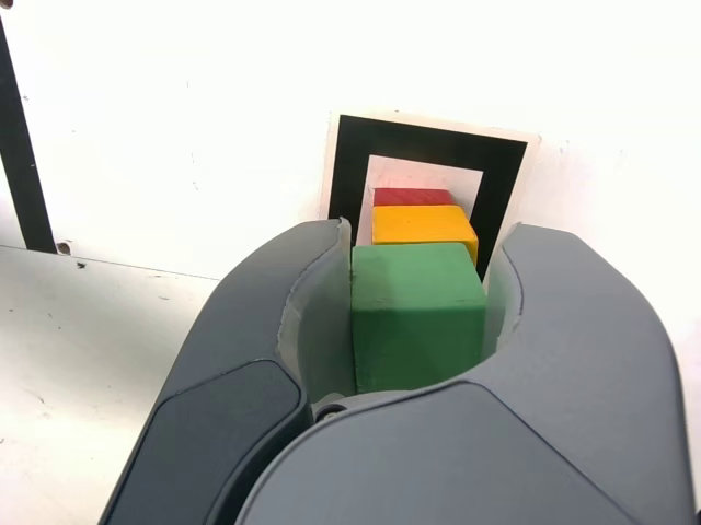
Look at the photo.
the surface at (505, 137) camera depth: 8.6 inches
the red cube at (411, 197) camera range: 9.0 inches
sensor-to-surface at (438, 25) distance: 7.7 inches
